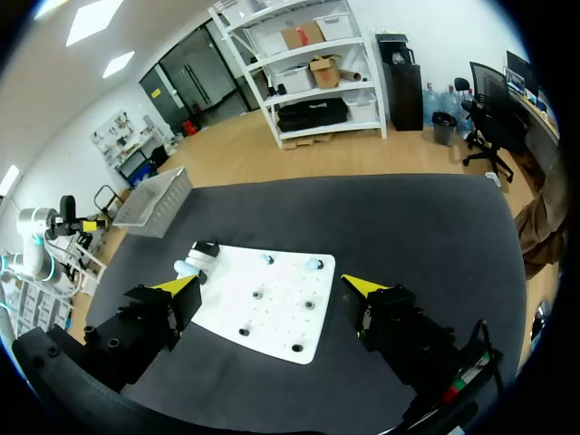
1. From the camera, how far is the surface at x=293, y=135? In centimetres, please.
192.6
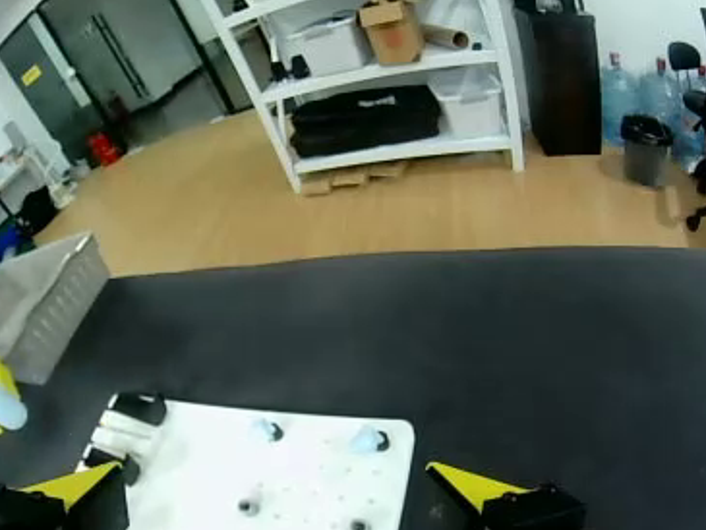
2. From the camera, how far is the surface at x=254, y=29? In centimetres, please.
285.6
